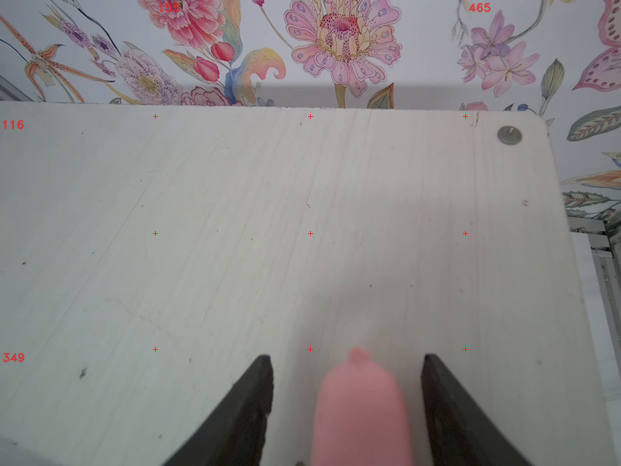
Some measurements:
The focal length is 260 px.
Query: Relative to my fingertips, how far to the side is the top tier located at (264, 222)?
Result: 0.042 meters left to line up with the top tier located at (264, 222).
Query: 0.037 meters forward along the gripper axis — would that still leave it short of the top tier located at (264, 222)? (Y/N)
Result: Y
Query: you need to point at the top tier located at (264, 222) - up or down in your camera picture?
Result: Direction: up.
